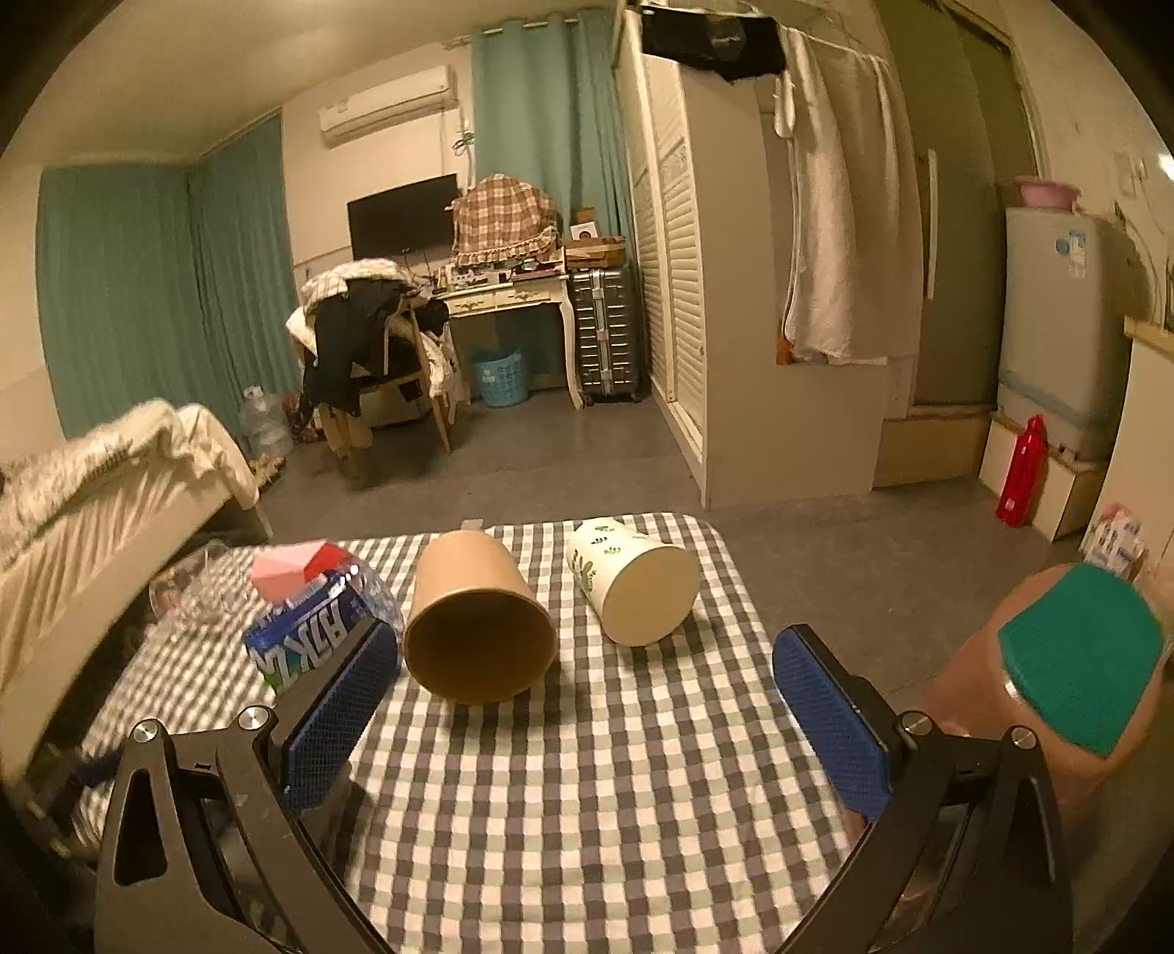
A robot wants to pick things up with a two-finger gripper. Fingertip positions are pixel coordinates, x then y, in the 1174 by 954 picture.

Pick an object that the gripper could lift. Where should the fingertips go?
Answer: [[581, 597], [703, 564]]

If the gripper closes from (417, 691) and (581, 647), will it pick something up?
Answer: No

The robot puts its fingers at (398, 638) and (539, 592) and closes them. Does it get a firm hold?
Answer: Yes

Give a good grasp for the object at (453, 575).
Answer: [[404, 613], [536, 572]]

